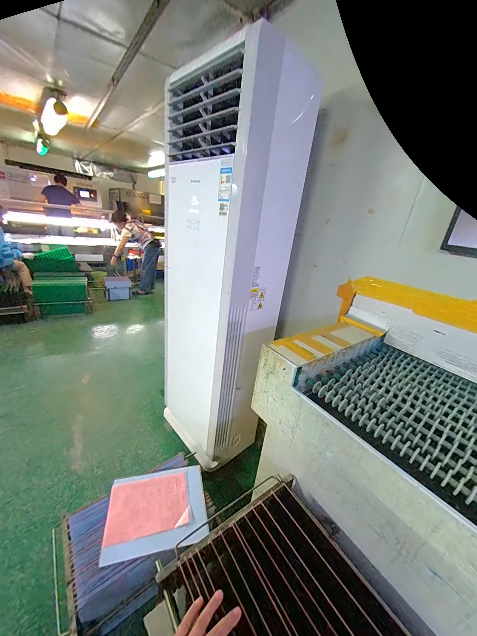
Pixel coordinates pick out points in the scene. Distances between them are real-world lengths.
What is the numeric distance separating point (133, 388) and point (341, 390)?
215.5 centimetres

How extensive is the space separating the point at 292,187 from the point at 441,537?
124.5 cm

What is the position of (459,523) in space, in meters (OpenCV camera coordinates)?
(0.410, 0.381, 0.445)

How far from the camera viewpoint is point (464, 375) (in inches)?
36.11

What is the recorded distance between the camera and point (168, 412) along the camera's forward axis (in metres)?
1.897

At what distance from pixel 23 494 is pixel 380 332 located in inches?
81.43

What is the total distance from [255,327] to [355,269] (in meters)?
0.575

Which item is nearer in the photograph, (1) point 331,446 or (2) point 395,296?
(1) point 331,446

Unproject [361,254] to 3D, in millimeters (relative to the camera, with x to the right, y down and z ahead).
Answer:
(596, -304, 1159)

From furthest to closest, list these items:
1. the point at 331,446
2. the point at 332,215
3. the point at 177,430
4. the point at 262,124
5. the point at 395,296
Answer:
1. the point at 177,430
2. the point at 332,215
3. the point at 395,296
4. the point at 262,124
5. the point at 331,446

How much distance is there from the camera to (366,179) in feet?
3.562

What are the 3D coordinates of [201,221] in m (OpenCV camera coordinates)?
(-0.181, -0.470, 1.166)

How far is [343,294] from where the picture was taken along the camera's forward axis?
4.087 ft

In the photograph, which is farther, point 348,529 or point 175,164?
point 175,164

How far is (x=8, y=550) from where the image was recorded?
1115 millimetres

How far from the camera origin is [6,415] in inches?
73.46

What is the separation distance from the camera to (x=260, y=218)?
1.022 meters

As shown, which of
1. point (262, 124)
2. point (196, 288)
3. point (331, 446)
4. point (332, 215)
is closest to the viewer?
point (331, 446)

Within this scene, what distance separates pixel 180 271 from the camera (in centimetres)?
150.7

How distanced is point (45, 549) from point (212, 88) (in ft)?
7.431

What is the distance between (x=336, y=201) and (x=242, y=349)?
0.885m

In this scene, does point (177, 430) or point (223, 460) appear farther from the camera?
point (177, 430)

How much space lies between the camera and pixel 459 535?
44.5 centimetres
